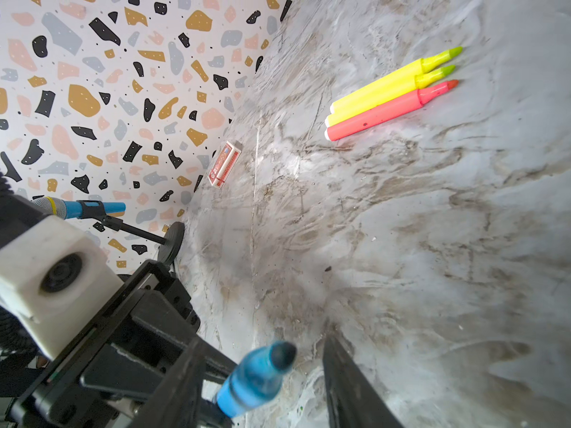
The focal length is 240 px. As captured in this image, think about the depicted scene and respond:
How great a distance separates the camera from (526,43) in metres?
0.178

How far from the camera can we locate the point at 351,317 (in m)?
0.194

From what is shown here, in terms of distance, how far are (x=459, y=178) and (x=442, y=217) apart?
0.028m

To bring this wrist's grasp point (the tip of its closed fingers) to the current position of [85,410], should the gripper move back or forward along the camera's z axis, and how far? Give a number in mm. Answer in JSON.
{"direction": "forward", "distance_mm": 26}

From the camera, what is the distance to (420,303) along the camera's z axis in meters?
0.165

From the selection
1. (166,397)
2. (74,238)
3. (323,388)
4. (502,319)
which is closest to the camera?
(166,397)

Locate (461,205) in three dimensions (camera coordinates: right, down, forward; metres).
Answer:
(0.114, -0.005, 0.169)

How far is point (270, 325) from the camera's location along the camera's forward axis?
0.252 meters

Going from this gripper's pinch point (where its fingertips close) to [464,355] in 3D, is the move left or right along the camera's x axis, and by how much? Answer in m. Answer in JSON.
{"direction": "right", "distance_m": 0.107}

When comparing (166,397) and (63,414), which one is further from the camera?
(63,414)

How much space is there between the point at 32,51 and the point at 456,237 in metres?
0.764

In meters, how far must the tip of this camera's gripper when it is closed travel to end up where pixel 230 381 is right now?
0.028

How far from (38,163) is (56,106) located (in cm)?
13.0

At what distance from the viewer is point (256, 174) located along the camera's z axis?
39.7 cm

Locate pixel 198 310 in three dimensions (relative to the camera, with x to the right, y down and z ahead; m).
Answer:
(-0.141, 0.145, 0.375)

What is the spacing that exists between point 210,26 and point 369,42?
46.2 centimetres

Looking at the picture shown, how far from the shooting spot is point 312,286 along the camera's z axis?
23.2 centimetres

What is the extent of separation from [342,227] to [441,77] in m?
0.140

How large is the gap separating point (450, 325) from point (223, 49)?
0.698 meters

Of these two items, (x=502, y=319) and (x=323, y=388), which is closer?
(x=502, y=319)

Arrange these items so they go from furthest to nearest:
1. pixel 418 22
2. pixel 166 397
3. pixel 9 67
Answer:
1. pixel 9 67
2. pixel 418 22
3. pixel 166 397

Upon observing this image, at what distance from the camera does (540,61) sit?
169 millimetres

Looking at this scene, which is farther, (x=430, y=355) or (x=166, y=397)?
(x=430, y=355)

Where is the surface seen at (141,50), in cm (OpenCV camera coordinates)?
(-33.8, -35.7, 52.8)

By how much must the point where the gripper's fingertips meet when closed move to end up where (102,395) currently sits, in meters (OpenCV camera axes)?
(-0.092, 0.044, 0.030)

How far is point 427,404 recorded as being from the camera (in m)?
0.145

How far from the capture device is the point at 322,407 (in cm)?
18.5
